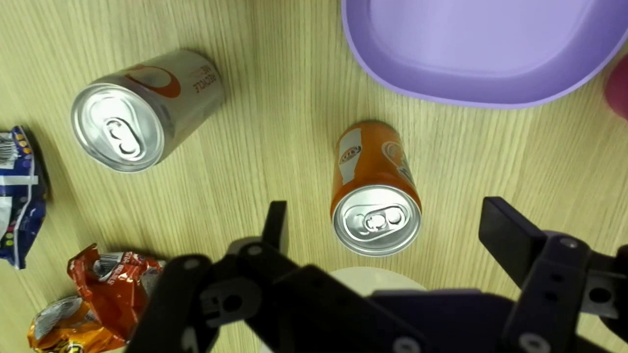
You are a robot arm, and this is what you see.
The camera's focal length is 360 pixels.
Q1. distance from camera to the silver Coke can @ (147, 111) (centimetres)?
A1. ~19.5cm

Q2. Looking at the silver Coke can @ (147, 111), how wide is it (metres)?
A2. ~0.054m

